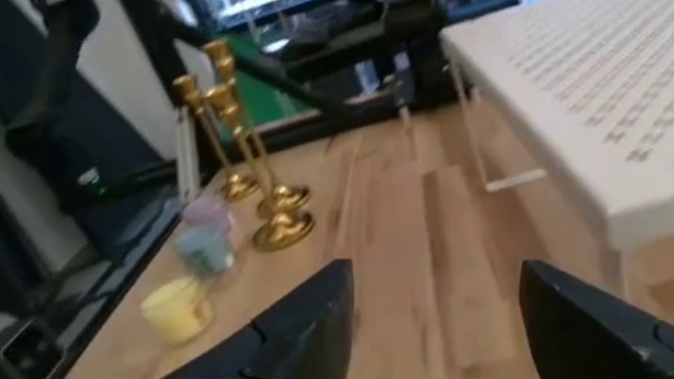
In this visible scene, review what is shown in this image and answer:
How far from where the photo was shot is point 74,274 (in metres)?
3.039

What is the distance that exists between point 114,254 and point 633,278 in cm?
321.7

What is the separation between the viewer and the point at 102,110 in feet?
10.555

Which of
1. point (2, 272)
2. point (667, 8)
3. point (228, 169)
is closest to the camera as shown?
point (667, 8)

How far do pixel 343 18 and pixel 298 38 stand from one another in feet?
0.468

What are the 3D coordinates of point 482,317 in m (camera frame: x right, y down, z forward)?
(0.096, 0.085, 0.313)

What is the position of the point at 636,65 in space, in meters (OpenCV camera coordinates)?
(0.127, -0.053, 0.193)

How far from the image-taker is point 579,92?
18.7 centimetres

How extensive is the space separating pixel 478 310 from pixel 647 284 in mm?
108

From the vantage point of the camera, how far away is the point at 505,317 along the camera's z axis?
1.000 ft

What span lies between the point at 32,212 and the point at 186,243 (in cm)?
284.3

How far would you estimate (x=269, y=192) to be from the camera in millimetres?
529

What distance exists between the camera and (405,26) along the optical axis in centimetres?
66.9

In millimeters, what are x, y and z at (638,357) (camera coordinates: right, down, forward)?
(39, 22, 59)

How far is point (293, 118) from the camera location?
0.874m

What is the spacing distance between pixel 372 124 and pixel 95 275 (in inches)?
103.30

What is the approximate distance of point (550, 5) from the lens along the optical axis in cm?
35.1

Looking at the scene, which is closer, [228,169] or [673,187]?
[673,187]

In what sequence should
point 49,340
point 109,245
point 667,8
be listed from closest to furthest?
point 667,8, point 49,340, point 109,245

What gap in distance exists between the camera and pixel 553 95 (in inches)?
7.62

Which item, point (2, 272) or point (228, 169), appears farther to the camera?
point (2, 272)

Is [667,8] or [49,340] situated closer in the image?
[667,8]

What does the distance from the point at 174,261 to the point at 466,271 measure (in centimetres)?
33.6
